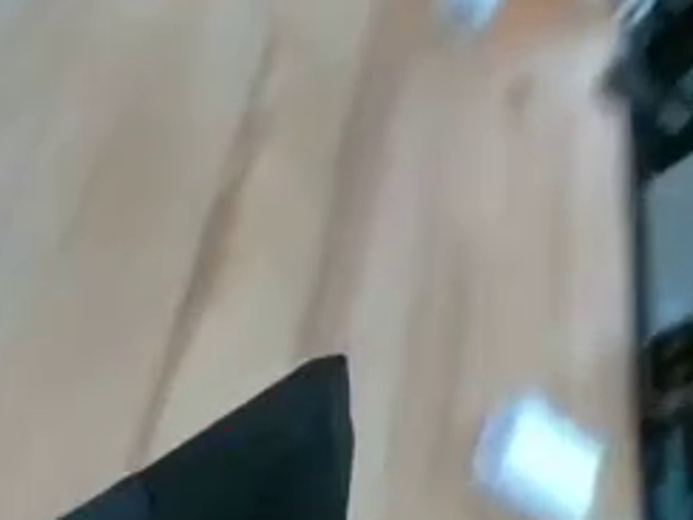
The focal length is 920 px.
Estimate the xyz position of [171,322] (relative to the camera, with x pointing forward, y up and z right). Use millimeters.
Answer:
(344, -22, -61)

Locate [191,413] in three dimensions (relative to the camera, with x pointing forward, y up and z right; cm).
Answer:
(33.1, -5.2, -5.2)

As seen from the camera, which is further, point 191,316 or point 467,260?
point 467,260

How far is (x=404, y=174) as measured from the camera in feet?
1.46

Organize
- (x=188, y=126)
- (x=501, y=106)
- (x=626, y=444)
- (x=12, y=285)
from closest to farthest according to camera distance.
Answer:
1. (x=12, y=285)
2. (x=188, y=126)
3. (x=626, y=444)
4. (x=501, y=106)

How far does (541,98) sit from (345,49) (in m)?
0.14

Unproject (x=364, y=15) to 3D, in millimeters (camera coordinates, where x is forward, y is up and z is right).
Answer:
(487, 130, 11)

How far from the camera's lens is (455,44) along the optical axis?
0.52m

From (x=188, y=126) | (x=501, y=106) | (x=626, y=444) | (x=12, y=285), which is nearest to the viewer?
(x=12, y=285)

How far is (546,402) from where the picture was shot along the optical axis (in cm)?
42.2

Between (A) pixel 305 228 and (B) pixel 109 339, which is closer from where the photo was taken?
(B) pixel 109 339

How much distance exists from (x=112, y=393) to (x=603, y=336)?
0.833ft

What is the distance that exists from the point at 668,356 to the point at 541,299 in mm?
69

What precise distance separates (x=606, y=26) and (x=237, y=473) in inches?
23.80

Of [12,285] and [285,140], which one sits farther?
[285,140]

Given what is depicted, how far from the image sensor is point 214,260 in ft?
1.20

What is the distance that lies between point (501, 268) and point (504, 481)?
12.2 centimetres

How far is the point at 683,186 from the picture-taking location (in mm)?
2104

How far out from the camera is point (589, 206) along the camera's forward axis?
0.51m

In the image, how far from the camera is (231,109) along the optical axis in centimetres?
40.7

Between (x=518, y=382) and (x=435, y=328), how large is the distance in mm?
48

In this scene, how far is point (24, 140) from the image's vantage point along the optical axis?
34.8 cm

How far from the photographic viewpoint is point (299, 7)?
0.46 m
